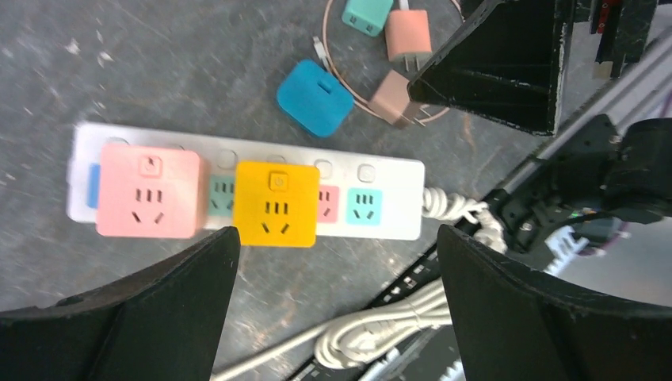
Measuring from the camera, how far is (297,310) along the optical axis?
1.102 feet

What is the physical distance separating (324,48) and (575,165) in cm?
29.7

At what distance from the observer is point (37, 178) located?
28.1 centimetres

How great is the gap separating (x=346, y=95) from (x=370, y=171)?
3.08 inches

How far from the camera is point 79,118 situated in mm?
288

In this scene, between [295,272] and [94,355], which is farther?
[295,272]

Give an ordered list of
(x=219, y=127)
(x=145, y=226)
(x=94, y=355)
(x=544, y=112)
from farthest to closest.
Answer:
(x=219, y=127), (x=145, y=226), (x=544, y=112), (x=94, y=355)

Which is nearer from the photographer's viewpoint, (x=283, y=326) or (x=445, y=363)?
(x=283, y=326)

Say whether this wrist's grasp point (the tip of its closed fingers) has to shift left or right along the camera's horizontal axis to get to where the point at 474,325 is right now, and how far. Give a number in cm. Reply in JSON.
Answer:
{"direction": "right", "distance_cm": 4.4}

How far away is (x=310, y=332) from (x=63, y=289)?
0.709 ft

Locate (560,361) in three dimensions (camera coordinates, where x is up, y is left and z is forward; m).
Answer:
(-0.033, -0.043, 0.066)

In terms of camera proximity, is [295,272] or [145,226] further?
[295,272]

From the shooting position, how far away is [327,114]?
326mm

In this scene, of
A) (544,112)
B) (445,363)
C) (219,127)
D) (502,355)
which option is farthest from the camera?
(445,363)

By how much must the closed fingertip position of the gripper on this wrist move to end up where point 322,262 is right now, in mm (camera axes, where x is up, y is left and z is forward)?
(-52, 17, 193)

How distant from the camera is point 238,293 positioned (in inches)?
12.66

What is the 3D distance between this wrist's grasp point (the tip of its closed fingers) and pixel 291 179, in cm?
10.3

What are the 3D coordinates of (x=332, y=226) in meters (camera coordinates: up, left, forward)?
(-0.032, 0.008, 0.314)

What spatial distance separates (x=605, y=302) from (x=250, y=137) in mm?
299

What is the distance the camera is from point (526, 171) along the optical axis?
40.3cm

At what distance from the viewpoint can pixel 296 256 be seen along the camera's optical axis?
13.21 inches

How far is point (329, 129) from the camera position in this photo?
0.327m

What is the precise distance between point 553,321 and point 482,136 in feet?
1.157

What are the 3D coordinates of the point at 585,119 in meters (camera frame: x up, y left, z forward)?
(0.091, -0.307, 0.427)

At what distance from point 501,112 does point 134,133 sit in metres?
0.266

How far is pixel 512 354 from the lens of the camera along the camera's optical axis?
3.32 inches

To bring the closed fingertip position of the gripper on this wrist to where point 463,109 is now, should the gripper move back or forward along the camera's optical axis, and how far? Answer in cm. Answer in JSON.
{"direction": "forward", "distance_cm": 2.6}
